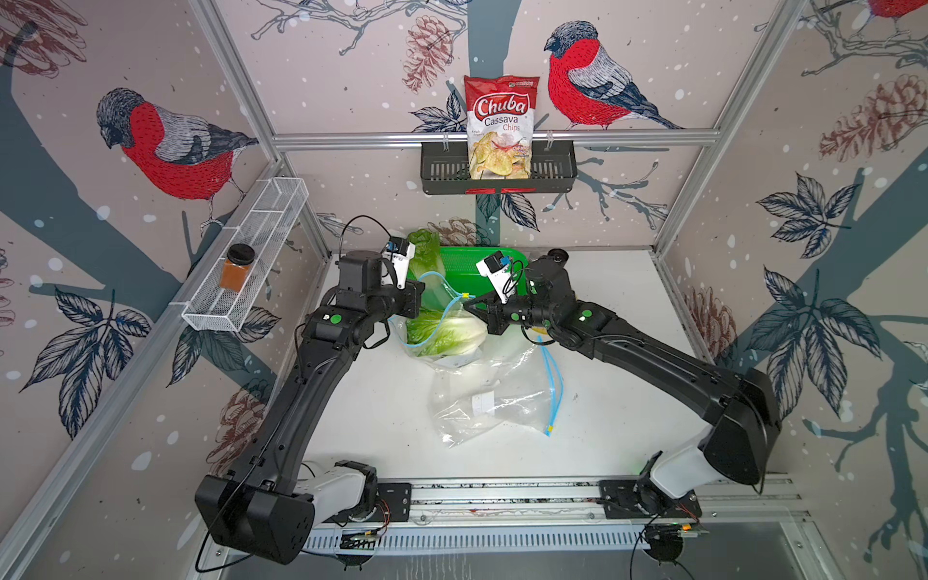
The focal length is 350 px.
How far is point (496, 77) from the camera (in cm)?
86.6
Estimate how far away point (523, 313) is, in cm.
63.7
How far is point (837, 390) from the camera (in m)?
0.672
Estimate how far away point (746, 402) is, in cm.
42.4
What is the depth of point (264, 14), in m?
0.752
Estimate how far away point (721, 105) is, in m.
0.909
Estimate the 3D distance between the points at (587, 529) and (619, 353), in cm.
44.9
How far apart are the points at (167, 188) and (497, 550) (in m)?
0.942
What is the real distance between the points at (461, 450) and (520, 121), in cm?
79.6
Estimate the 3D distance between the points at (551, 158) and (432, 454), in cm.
80.9
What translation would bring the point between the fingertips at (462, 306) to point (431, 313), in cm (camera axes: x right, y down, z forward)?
-6.8, 1.8, 3.8
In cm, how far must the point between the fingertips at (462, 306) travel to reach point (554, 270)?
22.7
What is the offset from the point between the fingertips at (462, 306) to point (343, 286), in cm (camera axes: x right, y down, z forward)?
-17.8, -4.6, -18.1
